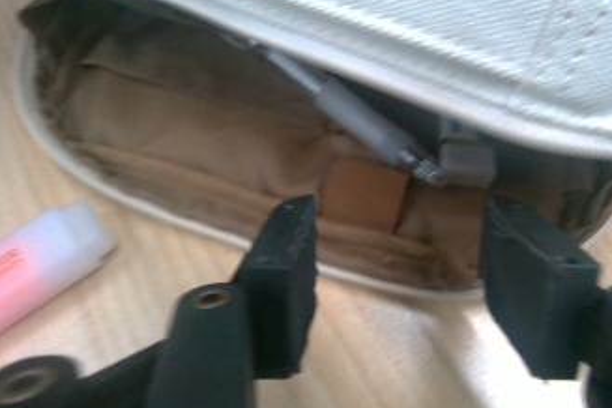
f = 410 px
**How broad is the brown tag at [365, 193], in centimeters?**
2.6 cm

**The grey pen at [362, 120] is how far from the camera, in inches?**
5.5 in

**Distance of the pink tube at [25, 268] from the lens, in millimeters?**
125 mm

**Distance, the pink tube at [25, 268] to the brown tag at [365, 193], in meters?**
0.108 m

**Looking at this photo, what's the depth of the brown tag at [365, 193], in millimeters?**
132 mm

